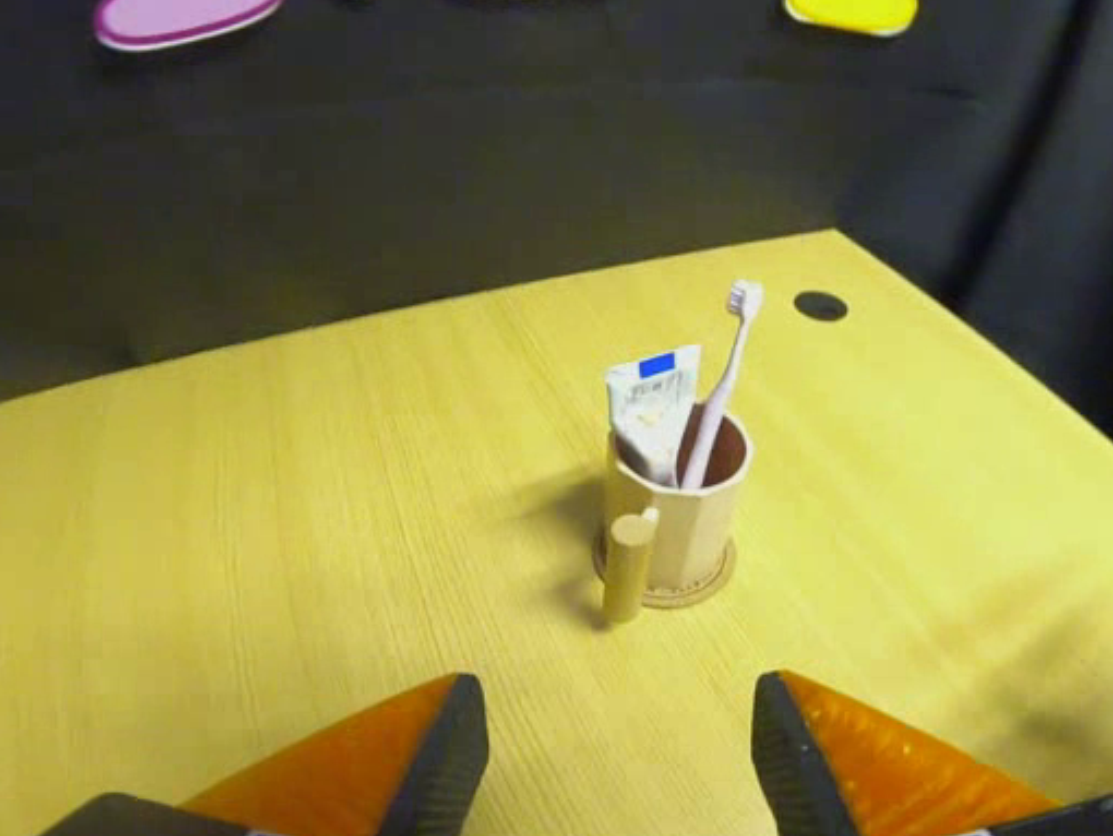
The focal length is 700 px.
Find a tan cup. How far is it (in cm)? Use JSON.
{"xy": [688, 566], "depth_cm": 39.2}
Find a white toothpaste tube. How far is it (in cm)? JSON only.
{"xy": [651, 387], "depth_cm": 31.6}
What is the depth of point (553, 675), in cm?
35.9
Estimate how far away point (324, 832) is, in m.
0.076
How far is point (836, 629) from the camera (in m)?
0.394
